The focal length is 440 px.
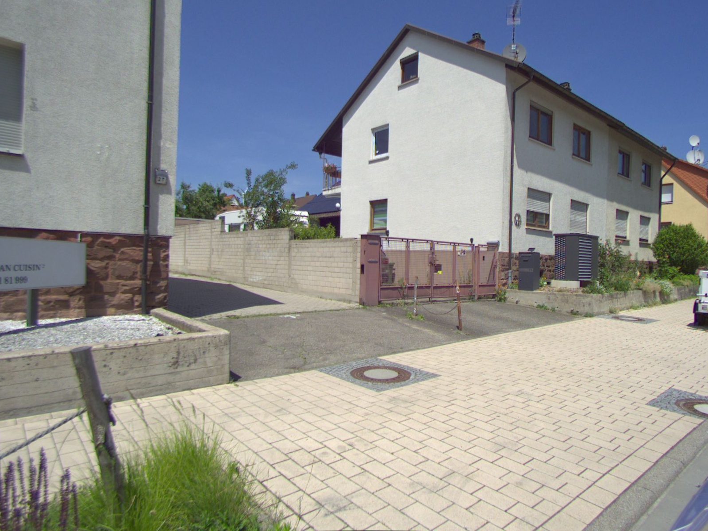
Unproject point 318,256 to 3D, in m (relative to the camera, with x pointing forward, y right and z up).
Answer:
(11.91, -0.95, 0.22)

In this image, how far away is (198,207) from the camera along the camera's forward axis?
32519 mm

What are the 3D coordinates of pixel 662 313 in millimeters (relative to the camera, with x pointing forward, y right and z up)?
(12263, 8819, -1306)

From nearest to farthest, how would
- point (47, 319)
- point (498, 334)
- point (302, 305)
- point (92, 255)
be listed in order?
point (47, 319) < point (92, 255) < point (498, 334) < point (302, 305)

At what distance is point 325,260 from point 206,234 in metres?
8.47

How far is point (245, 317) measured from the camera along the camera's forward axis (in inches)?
317

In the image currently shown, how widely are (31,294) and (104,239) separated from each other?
129cm

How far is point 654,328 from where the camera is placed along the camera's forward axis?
9.68 m

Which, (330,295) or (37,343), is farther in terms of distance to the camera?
(330,295)

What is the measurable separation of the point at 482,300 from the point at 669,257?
1090cm

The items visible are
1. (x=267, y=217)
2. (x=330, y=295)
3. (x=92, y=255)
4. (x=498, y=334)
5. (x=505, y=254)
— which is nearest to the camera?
(x=92, y=255)

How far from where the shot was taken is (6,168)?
6.01m

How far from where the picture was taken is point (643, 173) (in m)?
21.6

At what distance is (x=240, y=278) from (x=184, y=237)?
610cm

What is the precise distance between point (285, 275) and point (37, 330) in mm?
8060

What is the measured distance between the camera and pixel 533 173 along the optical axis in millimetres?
14746

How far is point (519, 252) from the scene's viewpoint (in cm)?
1403

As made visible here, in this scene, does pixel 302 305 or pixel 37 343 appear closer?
pixel 37 343

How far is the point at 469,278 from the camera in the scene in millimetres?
14452

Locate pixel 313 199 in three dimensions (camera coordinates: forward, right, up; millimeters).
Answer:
(31214, -2827, 4476)

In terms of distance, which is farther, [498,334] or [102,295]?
[498,334]

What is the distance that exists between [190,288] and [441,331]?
825 centimetres

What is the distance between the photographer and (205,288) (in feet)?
44.3
